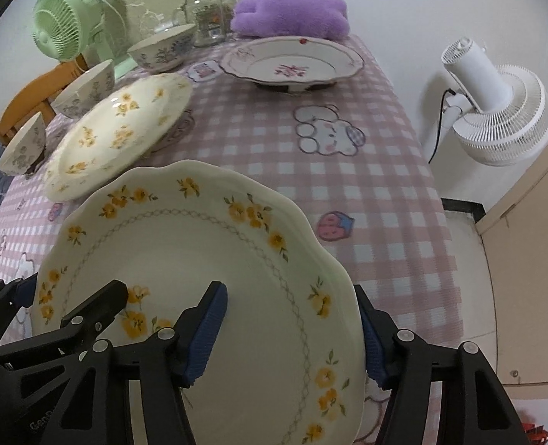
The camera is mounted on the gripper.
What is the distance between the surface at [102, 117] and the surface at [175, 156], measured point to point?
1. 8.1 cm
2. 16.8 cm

2

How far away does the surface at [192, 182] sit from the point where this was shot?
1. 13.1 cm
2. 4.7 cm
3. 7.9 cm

1

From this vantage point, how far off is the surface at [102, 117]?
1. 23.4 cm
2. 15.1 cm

1

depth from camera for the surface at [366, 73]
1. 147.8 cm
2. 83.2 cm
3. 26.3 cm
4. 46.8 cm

3

